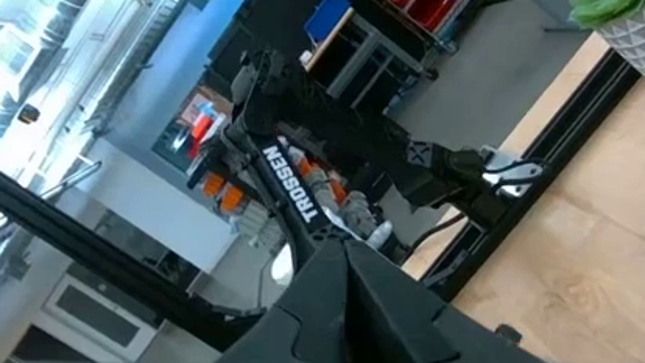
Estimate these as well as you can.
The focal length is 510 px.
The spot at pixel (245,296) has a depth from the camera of 192.2 in.
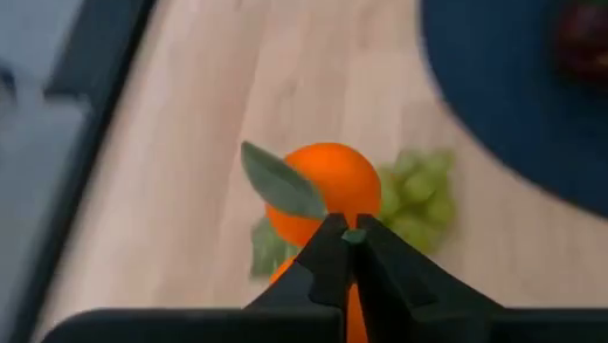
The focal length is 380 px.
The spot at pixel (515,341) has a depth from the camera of 1.3 in.
